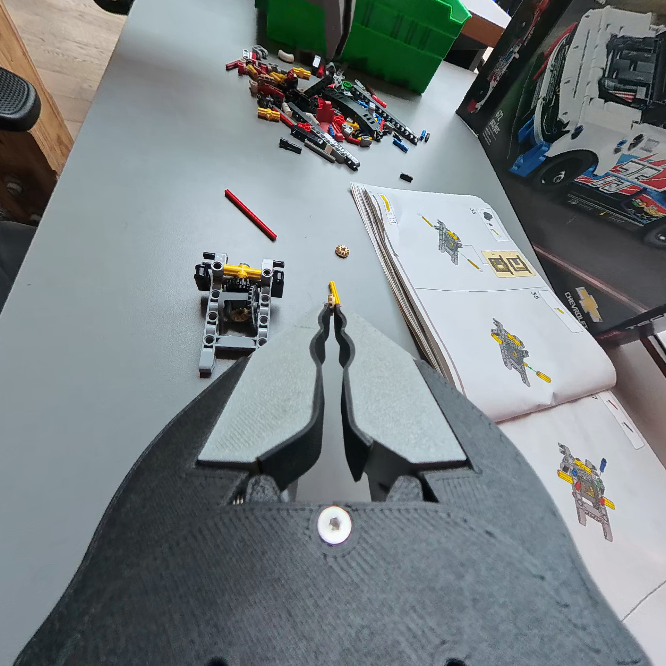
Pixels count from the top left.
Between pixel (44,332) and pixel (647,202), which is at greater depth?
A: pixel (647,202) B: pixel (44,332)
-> A
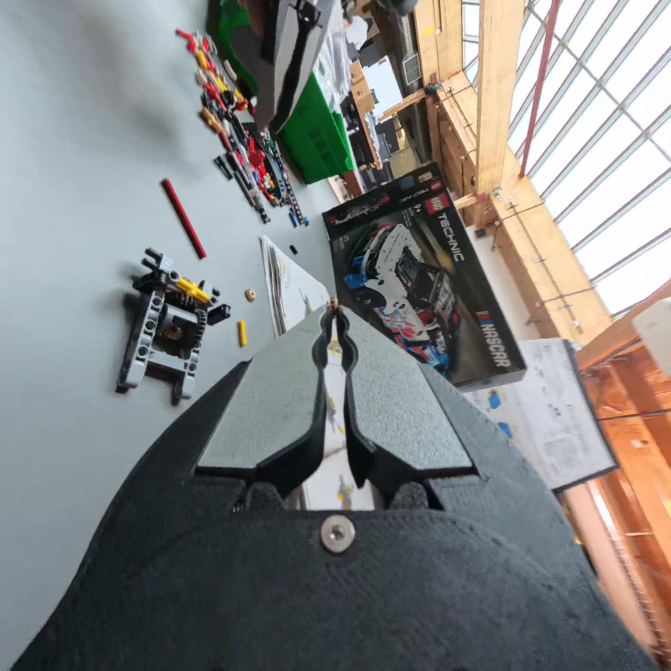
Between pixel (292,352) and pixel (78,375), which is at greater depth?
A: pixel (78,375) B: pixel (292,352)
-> A
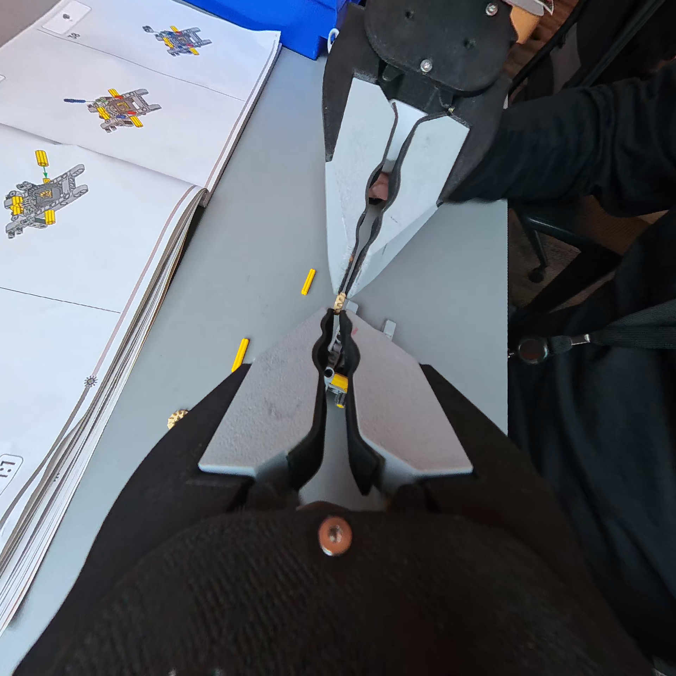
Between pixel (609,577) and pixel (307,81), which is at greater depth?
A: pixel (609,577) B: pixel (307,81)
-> B
